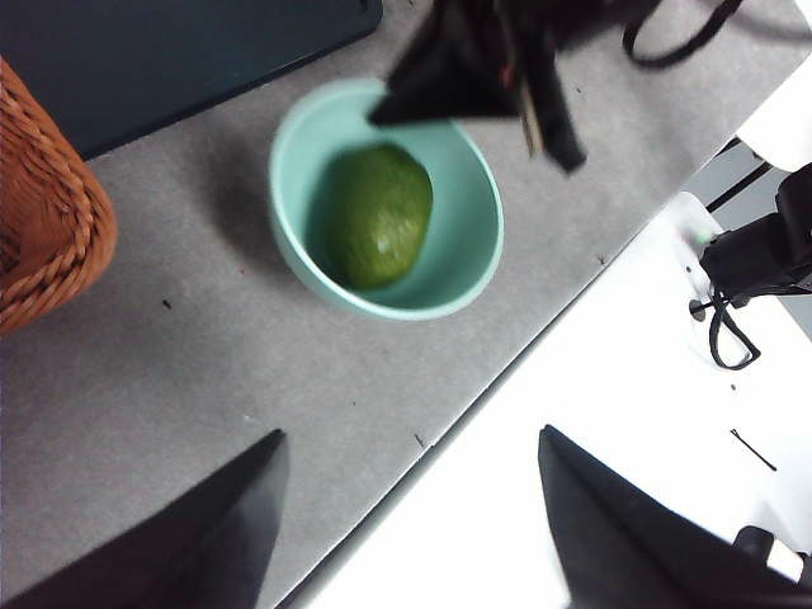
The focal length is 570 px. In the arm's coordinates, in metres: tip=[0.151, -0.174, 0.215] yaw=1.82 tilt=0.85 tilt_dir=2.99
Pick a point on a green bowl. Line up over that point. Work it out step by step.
Green bowl: pixel (454, 267)
Going straight down, the gripper lands at: (256, 508)
Offset right in the image: about 0.092 m
Offset up in the image: about 0.133 m
Image right, in the arm's axes = (cos(yaw), sin(yaw)) = (cos(1.82), sin(1.82)) = (-0.247, 0.969)
Image up, in the arm's axes = (-sin(yaw), cos(yaw)) = (-0.969, -0.247)
Move = offset right * image right + offset up * image up = 0.092 * (-0.247, 0.969) + 0.133 * (-0.969, -0.247) = (-0.152, 0.056) m
New position = tip + move = (0.151, -0.174) + (-0.152, 0.056) = (-0.001, -0.118) m
Length of the move = sqrt((-0.152)^2 + 0.056^2) = 0.162 m
Lined up before the move (within 0.02 m)? 0.162 >= 0.02, so no
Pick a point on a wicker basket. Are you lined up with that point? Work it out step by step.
Wicker basket: pixel (57, 221)
Going straight down, the gripper lands at: (256, 508)
Offset right in the image: about -0.103 m
Offset up in the image: about 0.107 m
Image right, in the arm's axes = (cos(yaw), sin(yaw)) = (cos(1.82), sin(1.82)) = (-0.247, 0.969)
Image up, in the arm's axes = (-sin(yaw), cos(yaw)) = (-0.969, -0.247)
Move = offset right * image right + offset up * image up = -0.103 * (-0.247, 0.969) + 0.107 * (-0.969, -0.247) = (-0.078, -0.126) m
New position = tip + move = (0.151, -0.174) + (-0.078, -0.126) = (0.073, -0.300) m
Length of the move = sqrt((-0.078)^2 + (-0.126)^2) = 0.148 m
Lined up (within 0.02 m)? 0.148 >= 0.02, so no
